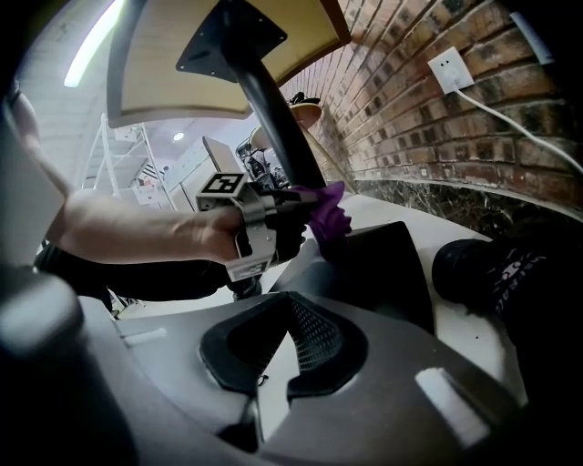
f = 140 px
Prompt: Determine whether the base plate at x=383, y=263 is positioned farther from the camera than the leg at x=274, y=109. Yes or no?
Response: Yes.

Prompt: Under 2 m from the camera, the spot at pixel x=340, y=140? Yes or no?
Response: Yes.

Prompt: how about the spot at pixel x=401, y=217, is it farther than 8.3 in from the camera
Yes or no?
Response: Yes.

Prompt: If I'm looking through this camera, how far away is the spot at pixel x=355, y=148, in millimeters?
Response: 741

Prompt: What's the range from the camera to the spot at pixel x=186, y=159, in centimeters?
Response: 202.0

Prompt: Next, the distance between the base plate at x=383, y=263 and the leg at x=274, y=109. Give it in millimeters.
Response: 413

